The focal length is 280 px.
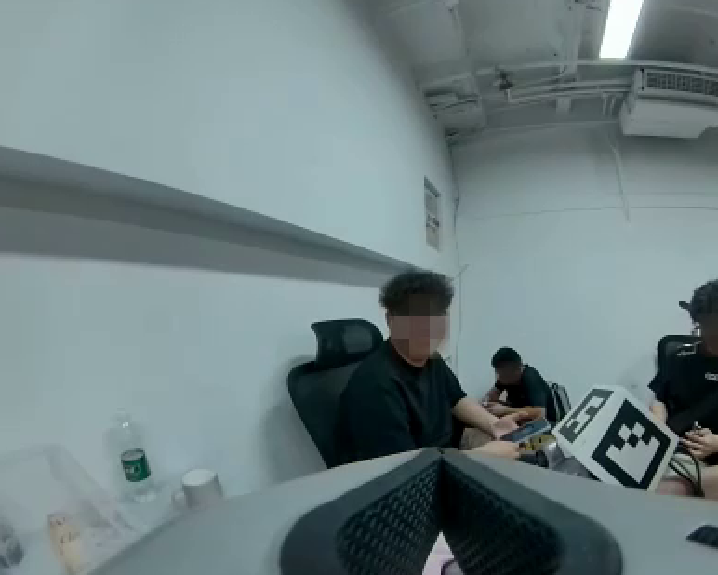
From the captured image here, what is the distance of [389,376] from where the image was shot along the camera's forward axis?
82.6 centimetres

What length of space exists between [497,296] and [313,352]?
1754mm

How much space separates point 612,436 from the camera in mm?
115

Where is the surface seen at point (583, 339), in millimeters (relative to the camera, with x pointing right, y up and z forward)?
(1834, -415, 1827)

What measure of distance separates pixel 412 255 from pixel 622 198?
1.952m

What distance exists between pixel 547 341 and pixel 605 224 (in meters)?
1.153

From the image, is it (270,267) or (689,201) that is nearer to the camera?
(270,267)

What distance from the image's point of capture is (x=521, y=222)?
2.161 m

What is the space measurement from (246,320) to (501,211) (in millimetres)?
2225

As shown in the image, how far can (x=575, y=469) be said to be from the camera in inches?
5.11

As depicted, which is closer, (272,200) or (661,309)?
(272,200)

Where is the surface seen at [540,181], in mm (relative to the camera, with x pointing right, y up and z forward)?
(1534, 987, 2082)

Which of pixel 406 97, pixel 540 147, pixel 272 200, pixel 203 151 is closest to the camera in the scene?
pixel 203 151

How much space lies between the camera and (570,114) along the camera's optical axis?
1895 millimetres

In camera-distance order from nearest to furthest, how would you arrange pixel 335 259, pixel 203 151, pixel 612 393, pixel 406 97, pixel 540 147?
pixel 612 393
pixel 203 151
pixel 335 259
pixel 406 97
pixel 540 147

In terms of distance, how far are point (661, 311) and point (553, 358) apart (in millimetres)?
1051

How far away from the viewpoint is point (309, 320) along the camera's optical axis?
46.77 inches

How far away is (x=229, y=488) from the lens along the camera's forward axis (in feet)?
2.568

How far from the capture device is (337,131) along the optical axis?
1.151m

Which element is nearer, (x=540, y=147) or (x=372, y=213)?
(x=372, y=213)

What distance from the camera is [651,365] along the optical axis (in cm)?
147.7

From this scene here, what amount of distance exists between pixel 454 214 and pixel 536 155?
3.095 ft

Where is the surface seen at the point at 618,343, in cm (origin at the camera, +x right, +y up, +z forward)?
(210.4, -43.5, 165.9)
